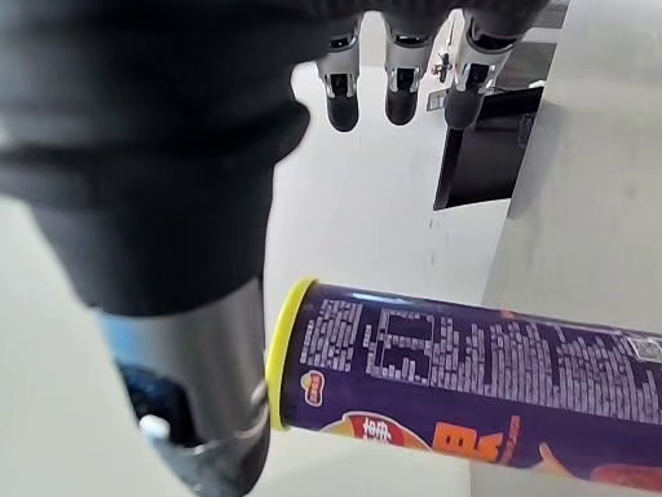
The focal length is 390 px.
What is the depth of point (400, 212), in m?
1.037
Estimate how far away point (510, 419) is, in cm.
10.7
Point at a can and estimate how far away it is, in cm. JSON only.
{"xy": [519, 372], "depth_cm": 11.1}
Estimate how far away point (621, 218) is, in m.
0.311
